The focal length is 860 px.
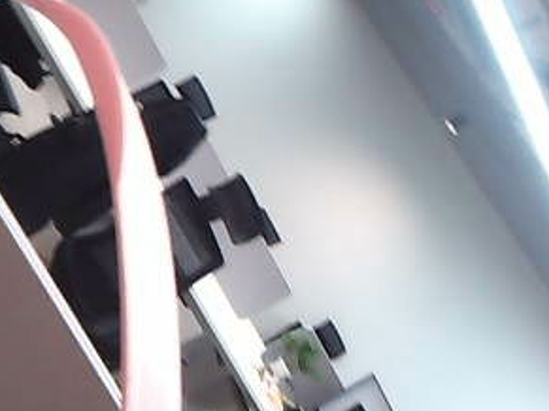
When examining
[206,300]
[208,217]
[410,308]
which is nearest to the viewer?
[208,217]

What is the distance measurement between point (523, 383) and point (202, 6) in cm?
327.0

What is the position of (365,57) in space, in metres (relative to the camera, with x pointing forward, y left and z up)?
(5.994, -0.637, 1.037)

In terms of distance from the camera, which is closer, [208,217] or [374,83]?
[208,217]

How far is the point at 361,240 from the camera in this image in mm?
5864

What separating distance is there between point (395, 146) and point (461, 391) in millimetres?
1643

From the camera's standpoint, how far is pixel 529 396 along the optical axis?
230.96 inches

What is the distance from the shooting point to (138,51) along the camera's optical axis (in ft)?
13.17

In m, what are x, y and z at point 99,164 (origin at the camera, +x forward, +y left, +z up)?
(2.818, 0.582, 0.133)

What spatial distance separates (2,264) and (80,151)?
7.550ft

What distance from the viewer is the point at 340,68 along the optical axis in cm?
594.9

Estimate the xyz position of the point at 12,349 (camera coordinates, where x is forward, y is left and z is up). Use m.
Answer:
(0.570, 0.173, -0.095)

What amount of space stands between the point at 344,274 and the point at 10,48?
2.77 metres

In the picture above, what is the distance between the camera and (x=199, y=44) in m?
5.76

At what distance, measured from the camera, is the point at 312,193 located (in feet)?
19.11

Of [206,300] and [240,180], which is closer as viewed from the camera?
[240,180]

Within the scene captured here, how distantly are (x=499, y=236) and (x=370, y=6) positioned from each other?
1818 mm

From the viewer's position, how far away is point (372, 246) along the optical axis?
5.87m

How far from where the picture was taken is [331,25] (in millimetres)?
5965

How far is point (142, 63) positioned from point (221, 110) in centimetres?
172.8

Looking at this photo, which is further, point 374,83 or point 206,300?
point 374,83

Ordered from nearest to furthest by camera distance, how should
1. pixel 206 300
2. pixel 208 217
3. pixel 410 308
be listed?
1. pixel 208 217
2. pixel 206 300
3. pixel 410 308

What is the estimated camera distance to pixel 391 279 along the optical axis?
5862 millimetres
